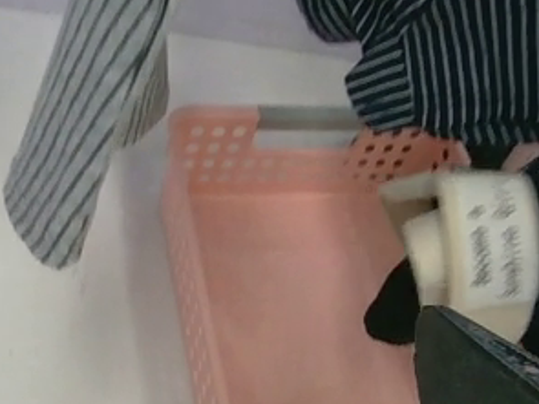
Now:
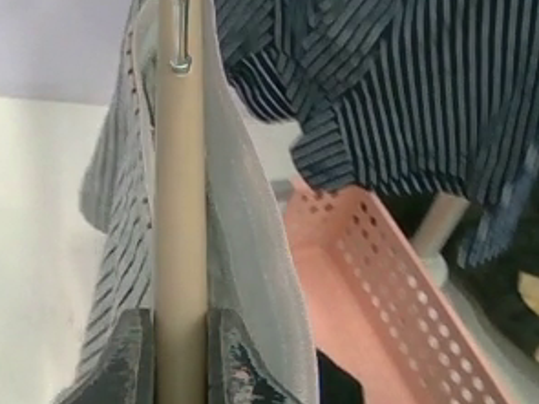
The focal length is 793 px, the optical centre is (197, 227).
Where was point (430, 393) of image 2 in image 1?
hidden
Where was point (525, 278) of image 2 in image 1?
out of view
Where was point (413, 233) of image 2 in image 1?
hidden
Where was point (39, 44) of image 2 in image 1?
out of view
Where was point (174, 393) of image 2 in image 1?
on the gripper
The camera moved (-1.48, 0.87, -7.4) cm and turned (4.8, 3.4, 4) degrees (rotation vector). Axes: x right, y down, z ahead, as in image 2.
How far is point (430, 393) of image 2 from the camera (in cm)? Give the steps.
Match in image 1: hidden, so can't triangulate
Depth ≈ 58.7 cm
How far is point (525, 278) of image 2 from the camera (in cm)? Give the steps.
Match in image 1: out of view, so can't triangulate
Depth ≈ 61.6 cm
